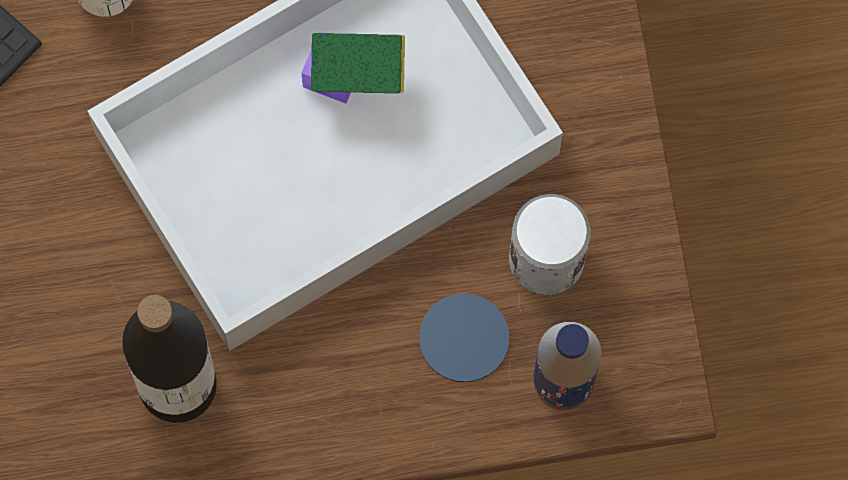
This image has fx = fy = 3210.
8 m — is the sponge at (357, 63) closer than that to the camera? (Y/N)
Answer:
Y
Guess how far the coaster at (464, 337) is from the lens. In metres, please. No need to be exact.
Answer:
3.1 m
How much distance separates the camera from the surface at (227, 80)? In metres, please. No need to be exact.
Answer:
3.2 m
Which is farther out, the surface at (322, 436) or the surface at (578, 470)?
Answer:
The surface at (578, 470)
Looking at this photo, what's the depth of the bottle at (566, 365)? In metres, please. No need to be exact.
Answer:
3.0 m
